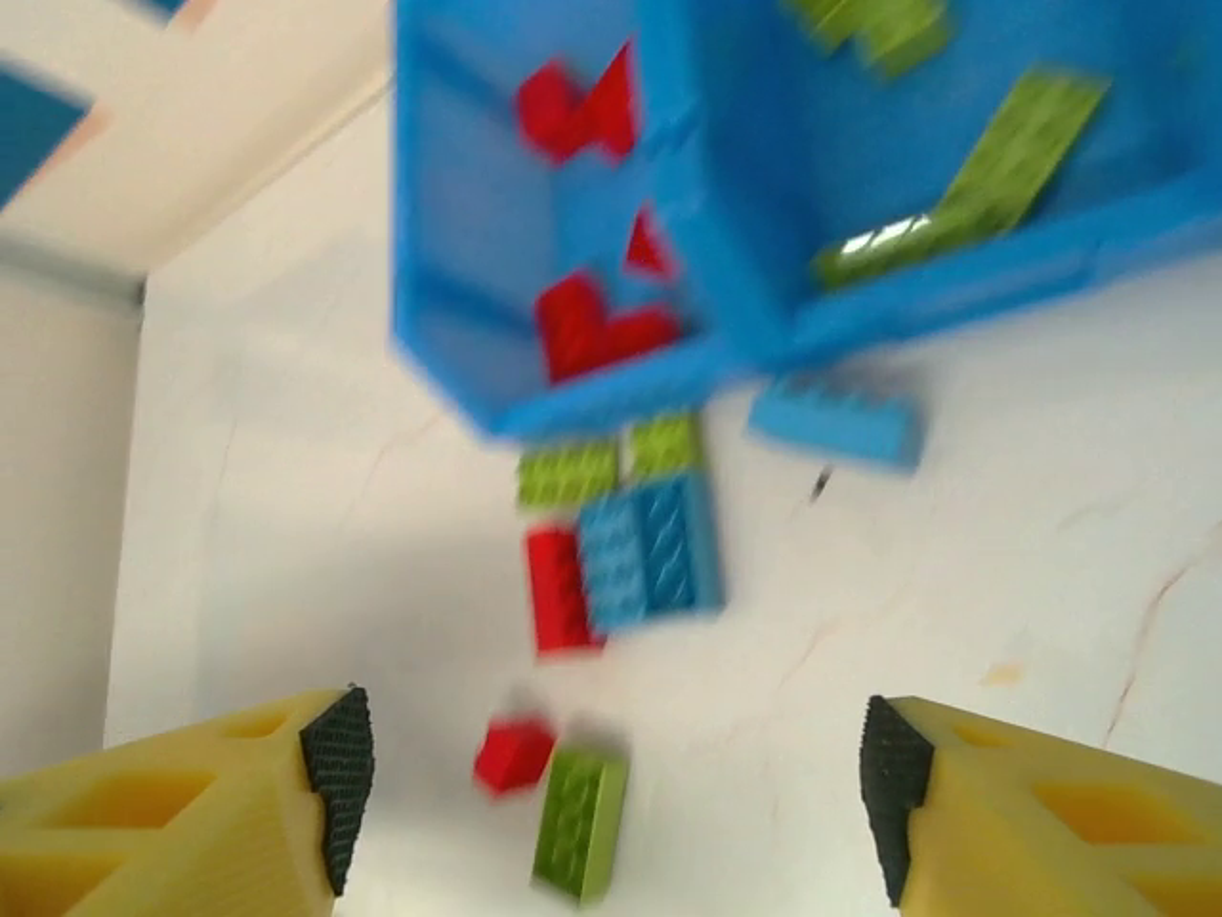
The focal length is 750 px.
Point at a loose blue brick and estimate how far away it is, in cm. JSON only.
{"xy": [839, 421], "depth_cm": 29.2}
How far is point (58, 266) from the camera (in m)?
0.794
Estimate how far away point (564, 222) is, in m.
0.438
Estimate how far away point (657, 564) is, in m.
0.347
